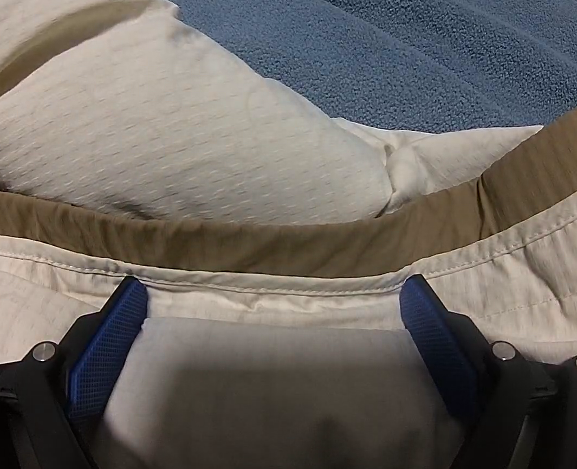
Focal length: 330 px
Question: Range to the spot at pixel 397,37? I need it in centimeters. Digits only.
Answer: 14.5

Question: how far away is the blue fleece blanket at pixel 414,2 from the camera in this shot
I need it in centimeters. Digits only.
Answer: 14.9

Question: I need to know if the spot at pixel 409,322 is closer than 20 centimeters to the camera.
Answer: yes

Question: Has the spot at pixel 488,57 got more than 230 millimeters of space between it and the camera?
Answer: no

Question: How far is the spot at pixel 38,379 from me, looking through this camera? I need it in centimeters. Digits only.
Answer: 5.5

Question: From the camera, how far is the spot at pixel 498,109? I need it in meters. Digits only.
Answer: 0.123

